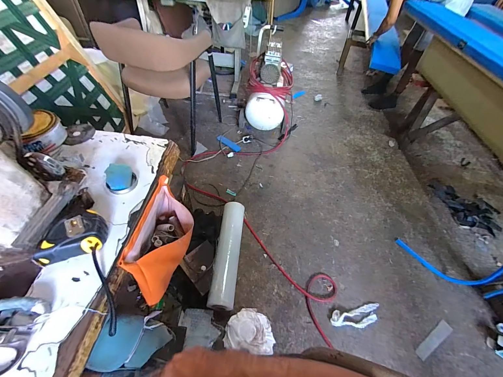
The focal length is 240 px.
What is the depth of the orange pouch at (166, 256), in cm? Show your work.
Edges: (165, 176), (150, 306)
True size ≈ 27.8 cm
Apparent size = sqrt((165 - 150)^2 + (306 - 176)^2) = 131 px
Depth = focal length * true size / apparent size = 240 * 27.8 / 131 = 50.9 cm
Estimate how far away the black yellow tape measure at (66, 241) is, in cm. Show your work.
Edges: (32, 256), (108, 228)
True size ≈ 12.6 cm
Apparent size = sqrt((108 - 32)^2 + (256 - 228)^2) = 81 px
Depth = focal length * true size / apparent size = 240 * 12.6 / 81 = 37.3 cm
